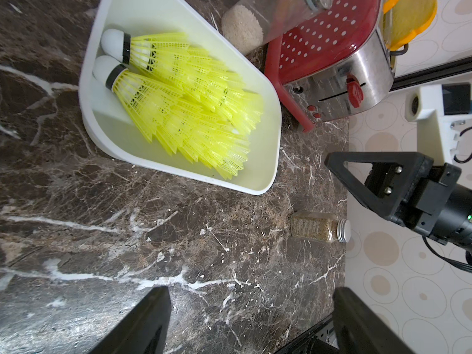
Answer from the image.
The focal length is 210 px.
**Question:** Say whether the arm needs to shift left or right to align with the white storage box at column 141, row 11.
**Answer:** left

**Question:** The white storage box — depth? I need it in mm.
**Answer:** 205 millimeters

